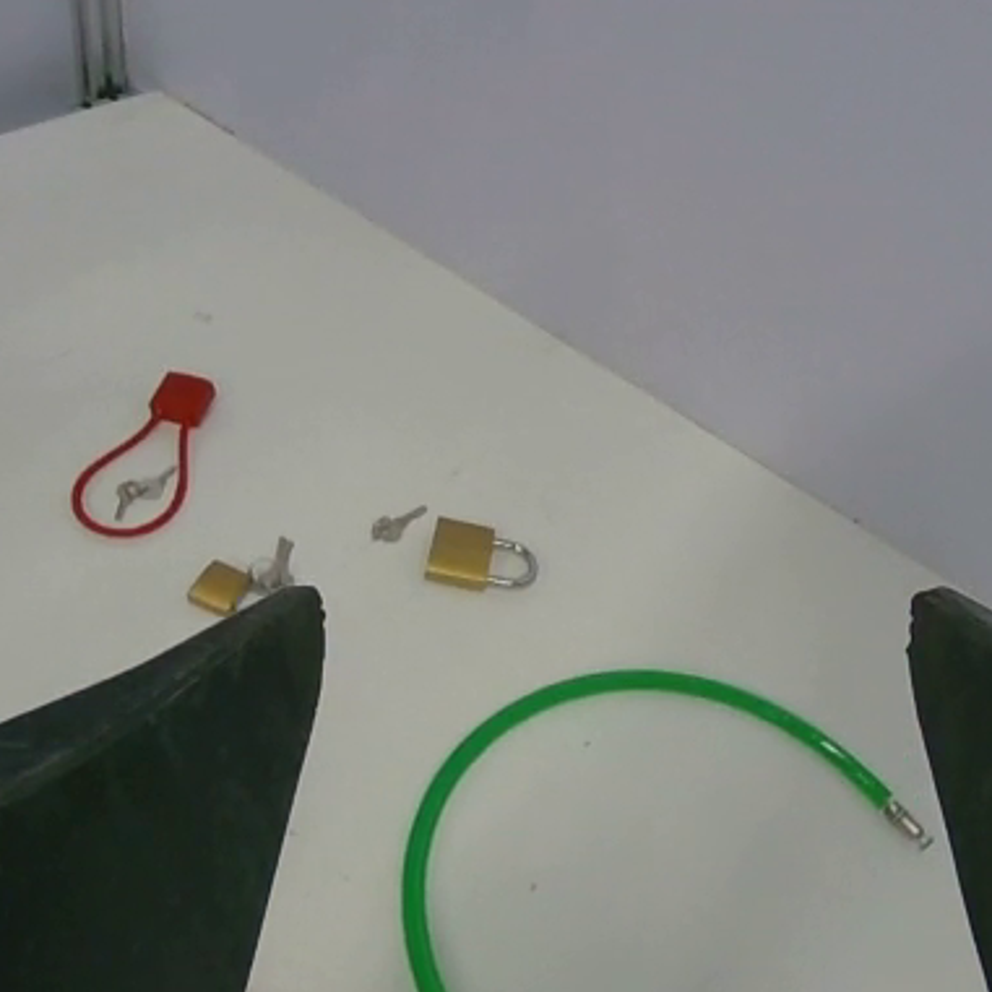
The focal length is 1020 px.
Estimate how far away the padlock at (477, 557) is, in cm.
68.3
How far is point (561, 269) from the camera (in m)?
0.832
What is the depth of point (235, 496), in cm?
66.5
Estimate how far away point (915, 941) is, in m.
0.577
